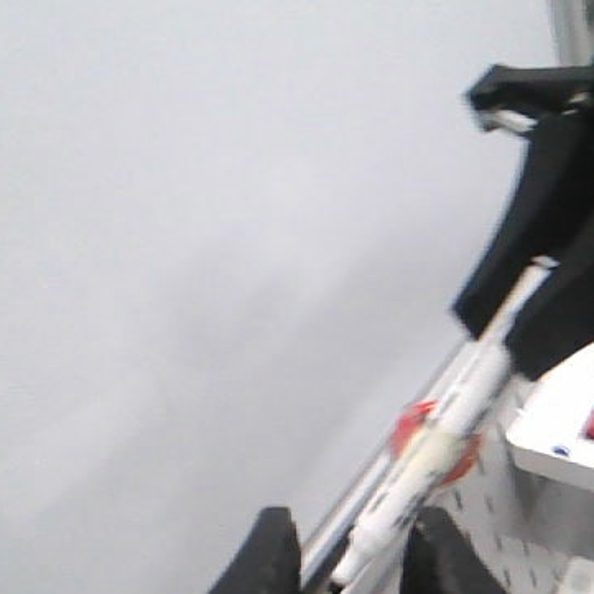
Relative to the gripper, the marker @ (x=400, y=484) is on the right.
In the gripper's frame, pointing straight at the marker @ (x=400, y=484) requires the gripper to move down.
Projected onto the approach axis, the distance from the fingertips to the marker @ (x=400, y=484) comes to 11.7 centimetres.
